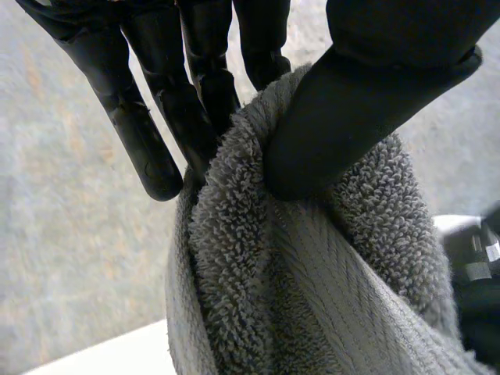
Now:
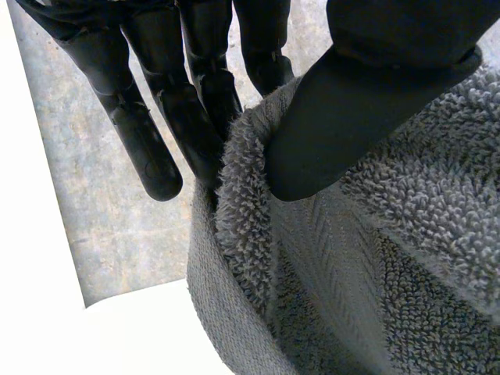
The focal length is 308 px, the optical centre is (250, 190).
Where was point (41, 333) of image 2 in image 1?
out of view
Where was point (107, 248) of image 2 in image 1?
[23, 319]
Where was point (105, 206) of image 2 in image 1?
[20, 275]
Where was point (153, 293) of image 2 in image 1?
[77, 360]
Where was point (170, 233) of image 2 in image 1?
[94, 294]
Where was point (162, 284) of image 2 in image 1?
[87, 349]
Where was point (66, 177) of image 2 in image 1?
out of view
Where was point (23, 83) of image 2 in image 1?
out of view
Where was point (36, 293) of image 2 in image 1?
out of view
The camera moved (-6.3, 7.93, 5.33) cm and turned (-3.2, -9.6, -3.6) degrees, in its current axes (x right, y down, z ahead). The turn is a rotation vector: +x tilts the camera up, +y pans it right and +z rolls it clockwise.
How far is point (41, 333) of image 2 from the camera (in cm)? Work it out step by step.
Same point in image 1: out of view, so can't triangulate
Estimated depth ≈ 50.7 cm
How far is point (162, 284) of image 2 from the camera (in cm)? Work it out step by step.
Same point in image 1: (87, 349)
Lens distortion: small
Without the rotation = (87, 349) rotated by (3.2, 9.6, 3.6) degrees = (143, 310)
Disparity in y = 310 − 284 = 26 px
Pixels from centre = 310 − 190 = 120 px
Depth = (focal length × move down − pixels from centre × move ahead) / disparity = (308 × 7.93 − 120 × 5.33) / 26 = (2442.44 − 639.6) / 26 = 1802.84 / 26 = 69.3 cm
